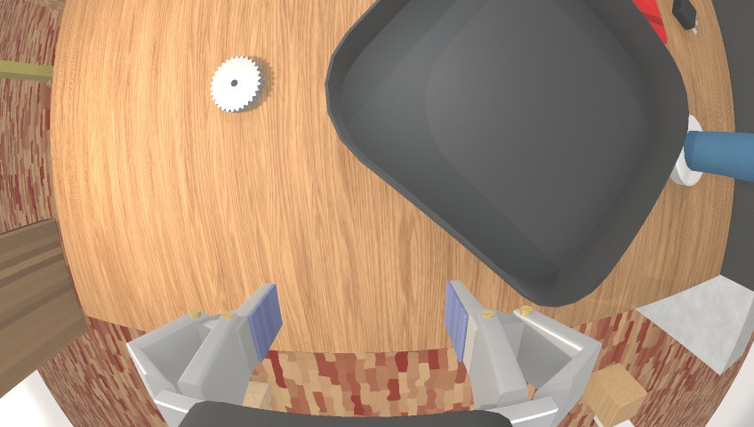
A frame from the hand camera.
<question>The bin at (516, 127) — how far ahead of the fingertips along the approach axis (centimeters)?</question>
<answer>12.2 centimeters</answer>
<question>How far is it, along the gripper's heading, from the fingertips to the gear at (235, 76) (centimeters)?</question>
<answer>12.0 centimeters</answer>
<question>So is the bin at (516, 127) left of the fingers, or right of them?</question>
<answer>right</answer>
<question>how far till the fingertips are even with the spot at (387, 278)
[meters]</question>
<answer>0.131 meters</answer>
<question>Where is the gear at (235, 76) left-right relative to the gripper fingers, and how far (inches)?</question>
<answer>left by 4.7 inches</answer>
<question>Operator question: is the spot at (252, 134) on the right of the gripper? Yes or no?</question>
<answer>no</answer>
